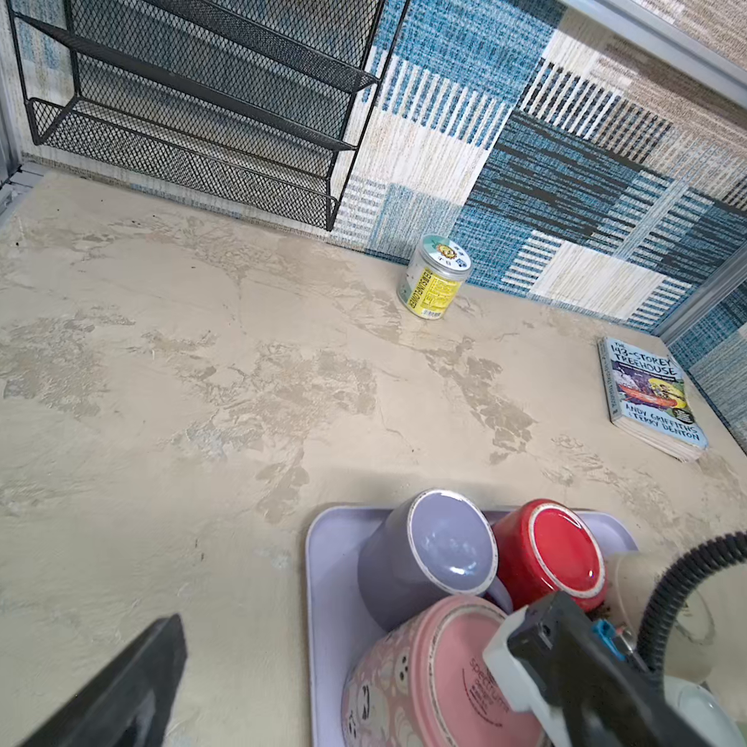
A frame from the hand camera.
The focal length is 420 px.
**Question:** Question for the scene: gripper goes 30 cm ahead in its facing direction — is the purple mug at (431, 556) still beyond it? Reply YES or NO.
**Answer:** NO

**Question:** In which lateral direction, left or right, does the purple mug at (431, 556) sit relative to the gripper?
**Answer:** right

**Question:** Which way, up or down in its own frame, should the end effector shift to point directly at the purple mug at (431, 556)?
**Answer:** down

